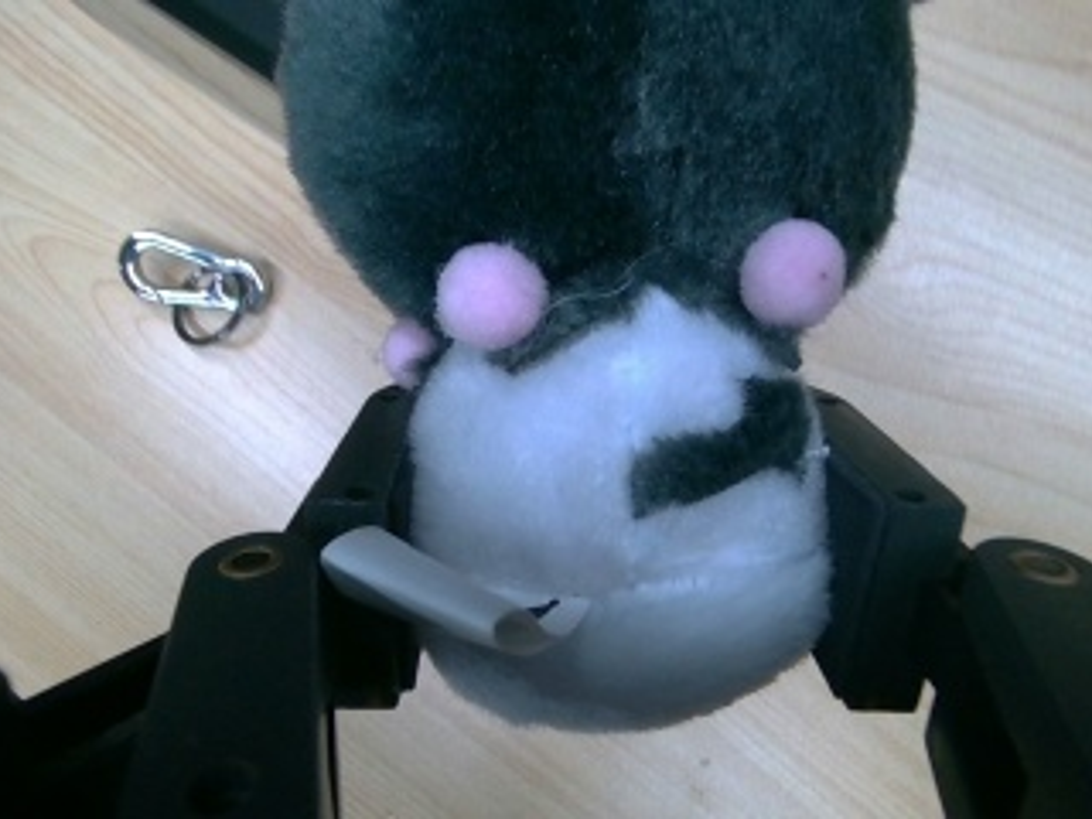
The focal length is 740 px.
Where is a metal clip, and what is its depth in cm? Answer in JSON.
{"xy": [223, 284], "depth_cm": 24.6}
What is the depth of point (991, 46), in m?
0.214
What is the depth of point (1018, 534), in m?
0.213
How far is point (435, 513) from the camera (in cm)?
8.1
